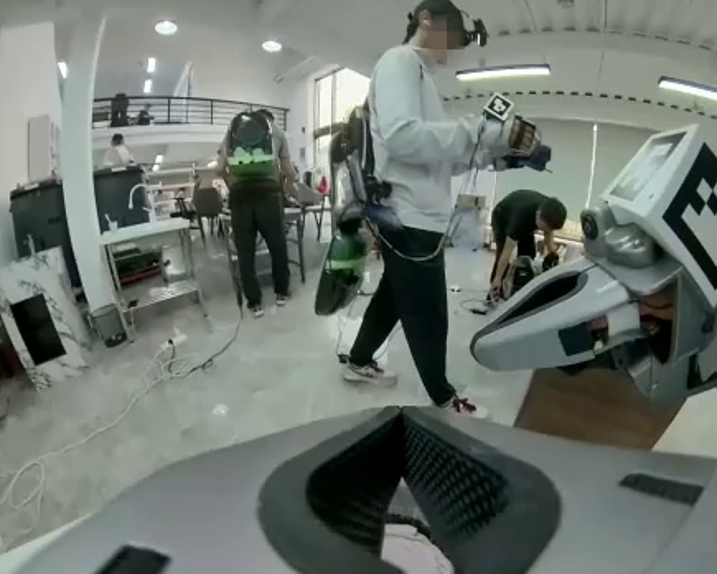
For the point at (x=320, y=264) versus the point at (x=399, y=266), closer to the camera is the point at (x=399, y=266).
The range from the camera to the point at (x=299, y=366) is 1.4 m.
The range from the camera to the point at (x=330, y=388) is 1.3 m.
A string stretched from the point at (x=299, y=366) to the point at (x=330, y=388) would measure 0.3 m.
